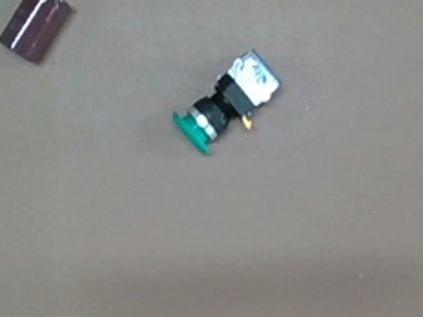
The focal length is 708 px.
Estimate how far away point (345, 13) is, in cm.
53.1
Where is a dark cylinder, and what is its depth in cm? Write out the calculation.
Pixel: (35, 26)
Endpoints: (17, 10), (58, 34)
Span in pixels = sqrt((58 - 17)**2 + (34 - 10)**2) = 48 px
True span ~ 3.3 cm
Depth = focal length * true span / span in pixels = 708 * 3.3 / 48 = 48.7 cm
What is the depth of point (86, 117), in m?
0.535
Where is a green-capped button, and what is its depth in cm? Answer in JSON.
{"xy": [221, 102], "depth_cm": 51.4}
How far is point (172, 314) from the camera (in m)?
0.550
